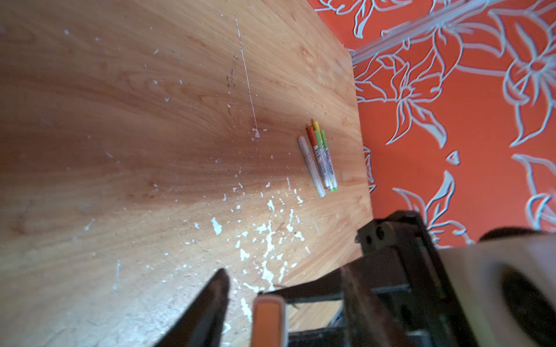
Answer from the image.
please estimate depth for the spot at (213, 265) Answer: 22 cm
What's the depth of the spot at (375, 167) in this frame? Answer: 78 cm
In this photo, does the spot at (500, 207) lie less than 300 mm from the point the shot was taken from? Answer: no
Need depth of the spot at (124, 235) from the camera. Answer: 17 cm
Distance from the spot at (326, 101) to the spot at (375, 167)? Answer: 40 cm
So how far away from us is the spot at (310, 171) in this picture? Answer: 41 cm
